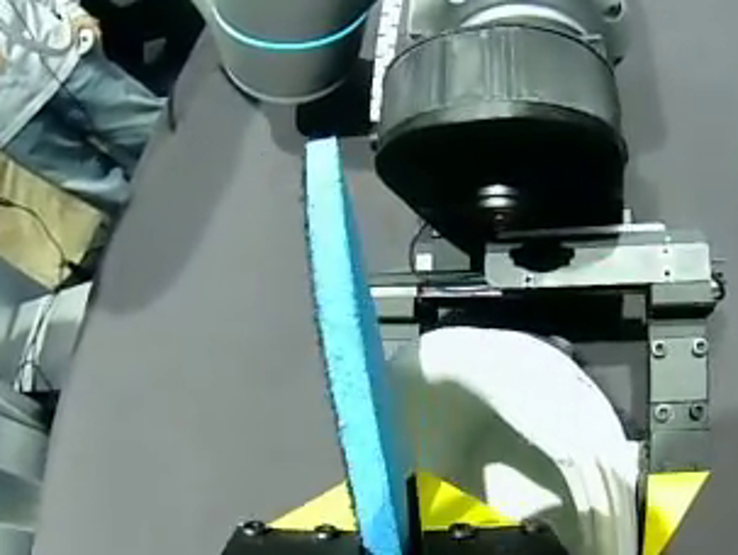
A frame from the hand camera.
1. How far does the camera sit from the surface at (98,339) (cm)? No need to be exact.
38 centimeters
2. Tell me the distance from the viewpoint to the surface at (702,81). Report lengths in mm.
245 millimeters
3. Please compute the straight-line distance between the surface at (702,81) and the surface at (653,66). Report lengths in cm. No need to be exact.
3 centimeters
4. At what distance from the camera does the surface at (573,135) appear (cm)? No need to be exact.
11 centimeters
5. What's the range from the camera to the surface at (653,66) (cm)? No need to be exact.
27 centimeters
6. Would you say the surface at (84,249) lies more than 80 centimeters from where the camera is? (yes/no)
yes
